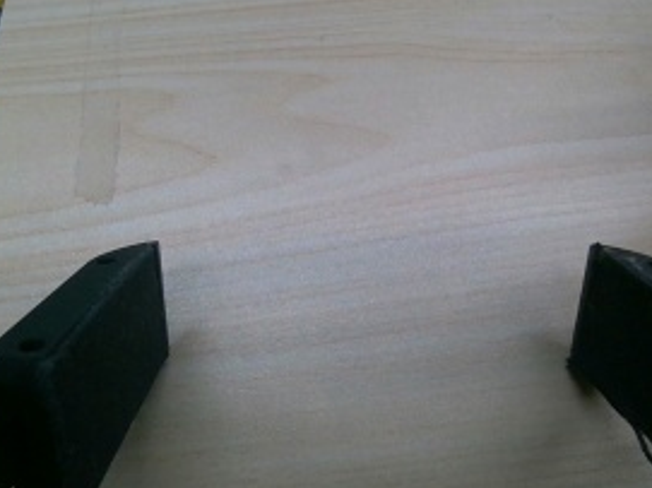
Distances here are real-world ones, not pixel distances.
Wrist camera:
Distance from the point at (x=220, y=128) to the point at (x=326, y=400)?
2.9 in

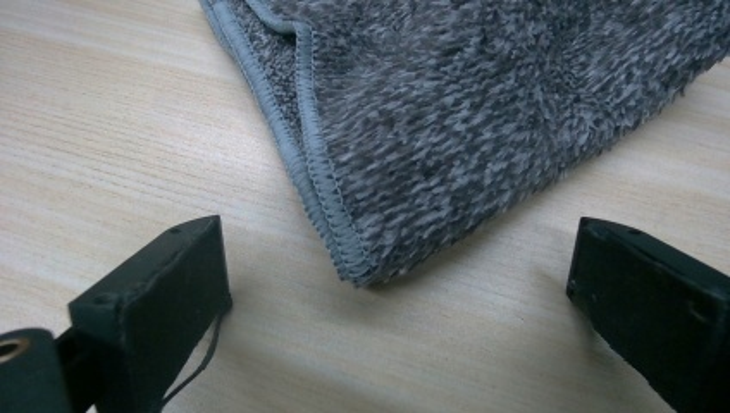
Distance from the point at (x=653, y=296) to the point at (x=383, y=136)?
2.4 in

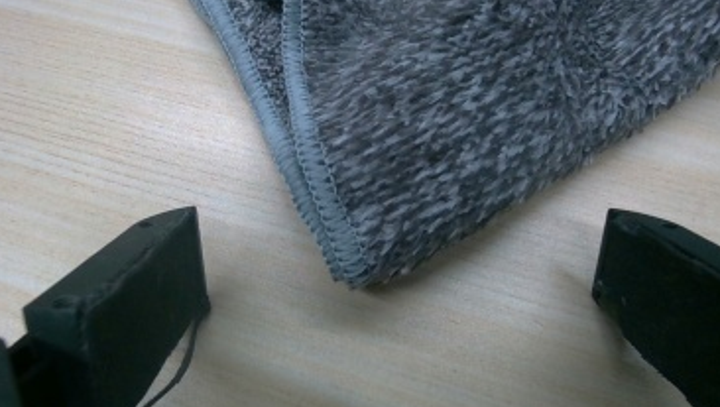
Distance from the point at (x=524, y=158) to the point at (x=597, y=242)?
1.3 in

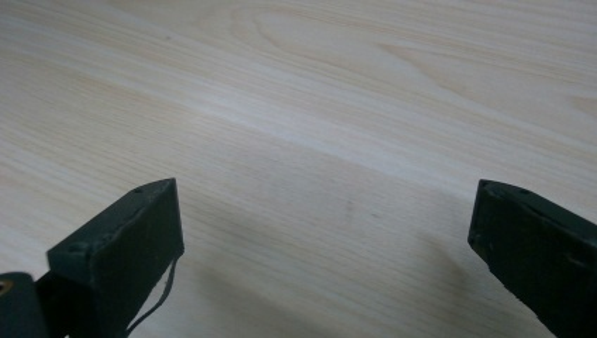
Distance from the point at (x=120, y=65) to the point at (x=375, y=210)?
5.6 in

